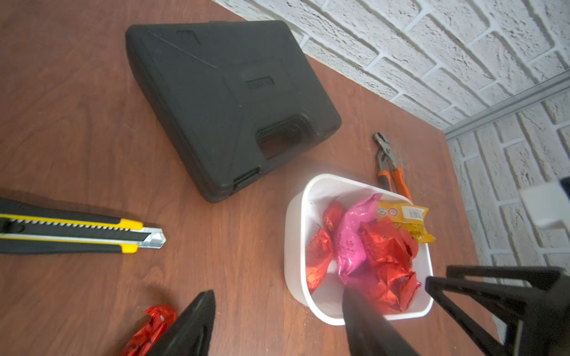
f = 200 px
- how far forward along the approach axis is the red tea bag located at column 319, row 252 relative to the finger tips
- 143 mm.
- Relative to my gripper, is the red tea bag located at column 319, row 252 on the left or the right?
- Right.
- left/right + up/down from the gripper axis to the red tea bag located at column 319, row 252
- Right 53 mm, then down 118 mm.
